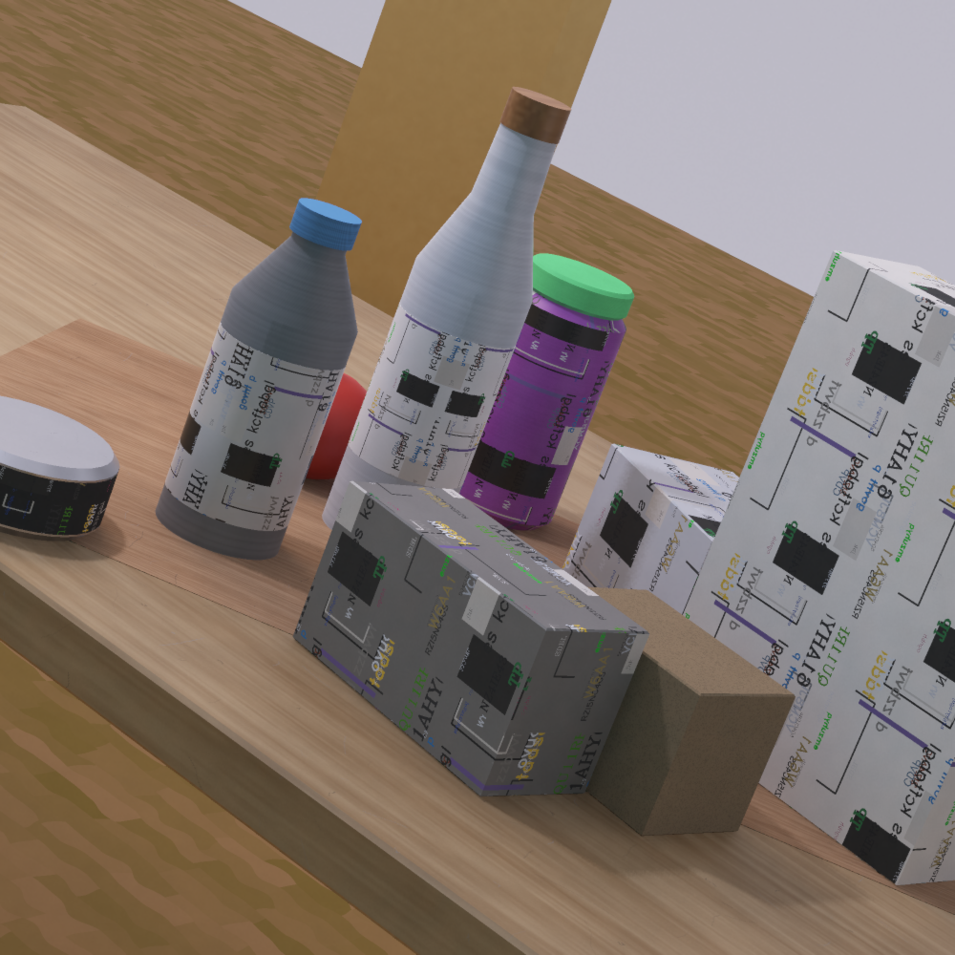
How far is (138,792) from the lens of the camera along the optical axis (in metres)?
2.396

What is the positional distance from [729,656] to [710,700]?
2.17 inches

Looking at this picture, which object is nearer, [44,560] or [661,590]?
[44,560]

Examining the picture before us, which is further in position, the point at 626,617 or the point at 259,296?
the point at 259,296

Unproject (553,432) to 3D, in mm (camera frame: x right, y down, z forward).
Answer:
(40, -24, 1355)

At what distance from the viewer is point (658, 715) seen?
1045 millimetres

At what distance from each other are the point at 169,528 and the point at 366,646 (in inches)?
5.89

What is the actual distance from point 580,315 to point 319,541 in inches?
7.68

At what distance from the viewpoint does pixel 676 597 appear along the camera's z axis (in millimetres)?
1237

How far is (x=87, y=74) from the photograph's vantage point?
5.549 metres

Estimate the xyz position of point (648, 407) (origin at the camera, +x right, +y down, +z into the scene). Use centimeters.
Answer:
(30.0, -12.3, 453.5)

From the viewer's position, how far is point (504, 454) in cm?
135.7

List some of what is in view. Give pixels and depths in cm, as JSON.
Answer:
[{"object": "jar", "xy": [548, 392], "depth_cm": 134.6}]

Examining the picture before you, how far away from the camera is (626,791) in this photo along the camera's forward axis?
1.055 m

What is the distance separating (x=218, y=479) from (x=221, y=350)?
0.191 ft

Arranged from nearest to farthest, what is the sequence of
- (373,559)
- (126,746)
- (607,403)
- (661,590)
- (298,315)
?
(373,559)
(298,315)
(661,590)
(126,746)
(607,403)

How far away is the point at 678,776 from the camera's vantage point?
1.045m

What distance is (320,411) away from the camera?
46.29 inches
